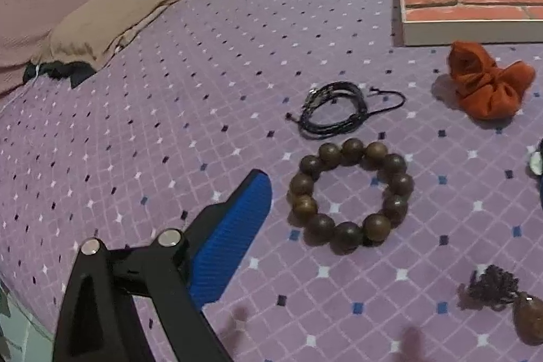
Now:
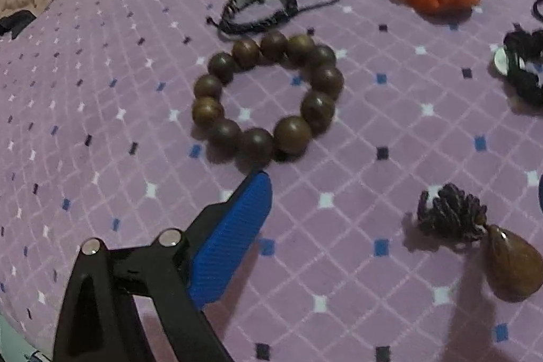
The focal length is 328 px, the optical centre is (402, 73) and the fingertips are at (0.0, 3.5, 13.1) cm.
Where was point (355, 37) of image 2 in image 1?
[420, 142]
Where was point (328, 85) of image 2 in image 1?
[402, 189]
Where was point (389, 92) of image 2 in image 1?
[449, 192]
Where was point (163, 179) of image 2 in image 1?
[265, 255]
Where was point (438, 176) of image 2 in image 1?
[484, 257]
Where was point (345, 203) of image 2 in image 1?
[416, 276]
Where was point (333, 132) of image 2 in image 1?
[406, 224]
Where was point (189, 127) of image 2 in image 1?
[286, 214]
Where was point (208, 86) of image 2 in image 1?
[303, 185]
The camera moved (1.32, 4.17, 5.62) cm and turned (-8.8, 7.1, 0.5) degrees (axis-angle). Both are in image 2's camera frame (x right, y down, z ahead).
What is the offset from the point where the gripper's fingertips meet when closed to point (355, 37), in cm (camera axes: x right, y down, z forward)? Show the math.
Same point in image 1: (420, 142)
Lens distortion: small
Corrected for the turn = (420, 142) rotated by (8.8, -7.1, -0.5) degrees = (380, 91)
Shift in y = 91 − 37 = 54 px
Pixels from centre = 91 − 73 = 18 px
Depth = (focal length × move down − pixels from centre × move ahead) / shift = (328 × 4.17 − 18 × 5.62) / 54 = (1367.76 − 101.16) / 54 = 1266.6 / 54 = 23.5 cm
Right of the camera = (x − centre x) × depth / focal length = (355 − 402) × 23.5 / 328 = -3.4 cm
Down from the camera = (y − centre y) × depth / focal length = (37 − 73) × 23.5 / 328 = -2.6 cm
Offset = (right, down, depth) − fingertips = (-3.4, -2.6, 23.5) − (0.0, 3.5, 13.1) = (-3.4, -6.1, 10.4) cm
Between the fingers? no
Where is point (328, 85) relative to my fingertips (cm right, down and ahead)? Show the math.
Same point in image 1: (402, 189)
Lens distortion: too large to triangulate
Depth ≈ 17.8 cm
Right of the camera = (x − centre x) × depth / focal length = (328 − 402) × 17.8 / 328 = -4.0 cm
Down from the camera = (y − centre y) × depth / focal length = (85 − 73) × 17.8 / 328 = 0.7 cm
Offset = (right, down, depth) − fingertips = (-4.0, 0.7, 17.8) − (0.0, 3.5, 13.1) = (-4.0, -2.8, 4.7) cm
Between the fingers? no
